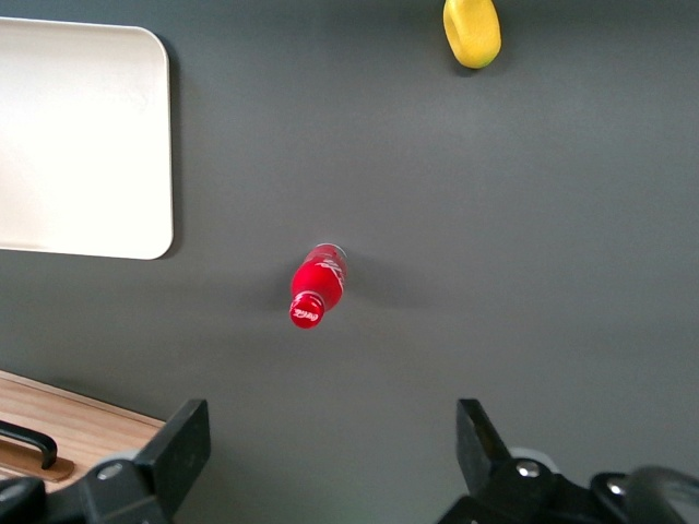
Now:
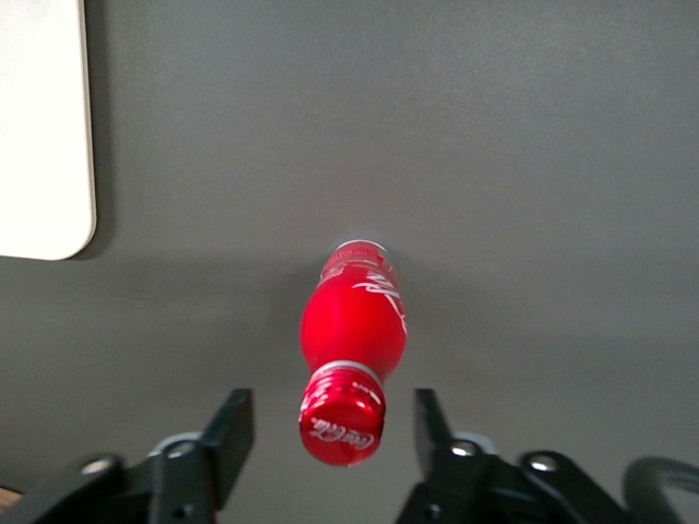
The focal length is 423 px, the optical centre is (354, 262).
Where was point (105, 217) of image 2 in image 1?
[177, 233]
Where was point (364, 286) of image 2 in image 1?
[320, 264]
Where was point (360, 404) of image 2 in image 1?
[313, 304]
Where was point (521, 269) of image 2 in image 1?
[418, 258]
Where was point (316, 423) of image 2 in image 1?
[296, 310]
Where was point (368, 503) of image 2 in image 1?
[336, 404]
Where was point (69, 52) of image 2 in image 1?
[159, 142]
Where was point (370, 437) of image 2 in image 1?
[316, 315]
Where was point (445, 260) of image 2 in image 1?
[374, 254]
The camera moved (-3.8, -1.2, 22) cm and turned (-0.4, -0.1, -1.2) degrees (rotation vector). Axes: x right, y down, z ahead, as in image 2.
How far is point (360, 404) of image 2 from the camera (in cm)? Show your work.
Match in image 1: (313, 304)
Lens distortion: small
Without the rotation = (313, 304) rotated by (0.4, 0.1, 1.2) degrees = (313, 300)
Shift in y = 300 − 404 = -104 px
Pixels from centre = 300 − 262 = 38 px
Depth = (focal length × move down − pixels from centre × move ahead) / shift = (423 × (-1.2) − 38 × 22) / (-104) = (-507.6 − 836) / (-104) = -1343.6 / (-104) = 12.9 cm
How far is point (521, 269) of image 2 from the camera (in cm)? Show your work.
Match in image 1: (418, 258)
Lens distortion: small
Without the rotation = (418, 258) rotated by (0.4, 0.1, 1.2) degrees = (419, 256)
Shift in x = 419 − 521 = -102 px
Pixels from centre = 419 − 354 = 65 px
Depth = (focal length × move right − pixels from centre × move ahead) / shift = (423 × (-3.8) − 65 × 22) / (-102) = (-1607.4 − 1430) / (-102) = -3037.4 / (-102) = 29.8 cm
